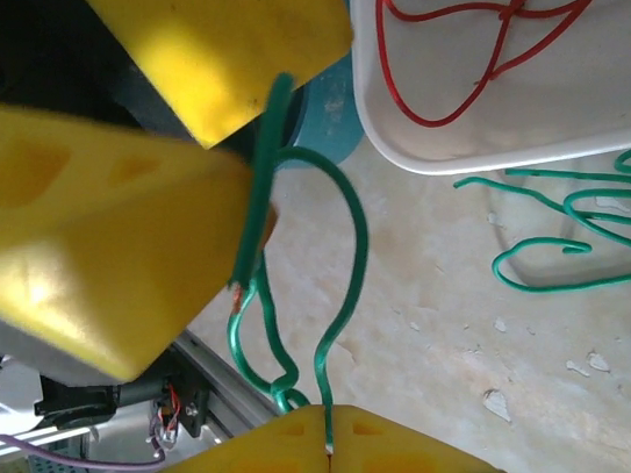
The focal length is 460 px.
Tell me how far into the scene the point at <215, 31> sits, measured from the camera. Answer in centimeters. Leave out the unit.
9.1
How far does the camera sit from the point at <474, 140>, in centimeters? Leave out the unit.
24.0
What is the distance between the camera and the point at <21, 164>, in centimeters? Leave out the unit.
6.2
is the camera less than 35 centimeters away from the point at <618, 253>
Yes
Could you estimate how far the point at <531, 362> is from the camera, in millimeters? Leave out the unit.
221
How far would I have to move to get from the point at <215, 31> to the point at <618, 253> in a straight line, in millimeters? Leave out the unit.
187
